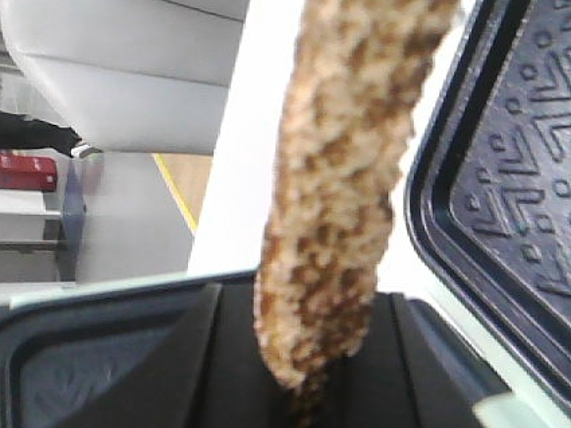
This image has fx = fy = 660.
Tell me the distance between the camera and the point at (519, 22). (in cm) Answer in a sentence.
The z-distance from the camera to the point at (519, 22) is 23cm.

does the point at (230, 301) exceed 5cm in distance from the camera
Yes.

Tell me how far into the scene the point at (223, 66) sits, measured from the camera. (in cm) Answer in a sentence.
The z-distance from the camera to the point at (223, 66) is 116cm.

Is it the case that the point at (402, 2) is closer to the camera than the point at (515, 75)?
Yes.

